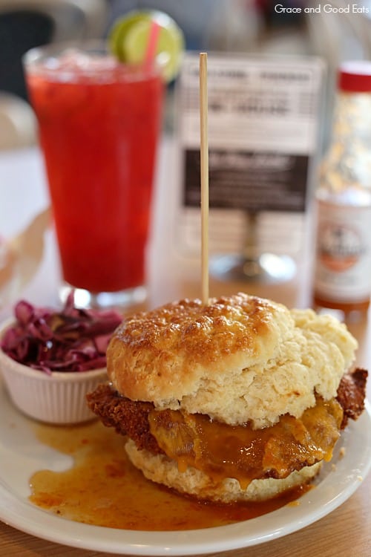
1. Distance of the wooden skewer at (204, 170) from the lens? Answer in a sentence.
Measured from the camera, the wooden skewer at (204, 170) is 49.3 centimetres away.
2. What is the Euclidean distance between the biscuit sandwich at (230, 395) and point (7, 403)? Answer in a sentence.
Between the biscuit sandwich at (230, 395) and point (7, 403), the distance is 14.3 centimetres.
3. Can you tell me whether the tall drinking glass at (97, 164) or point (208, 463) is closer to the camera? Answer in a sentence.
Comparing the tall drinking glass at (97, 164) and point (208, 463), the smaller distance from the camera belongs to point (208, 463).
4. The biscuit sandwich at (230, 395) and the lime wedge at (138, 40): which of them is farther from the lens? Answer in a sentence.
Checking the biscuit sandwich at (230, 395) against the lime wedge at (138, 40), the farther from the camera turns out to be the lime wedge.
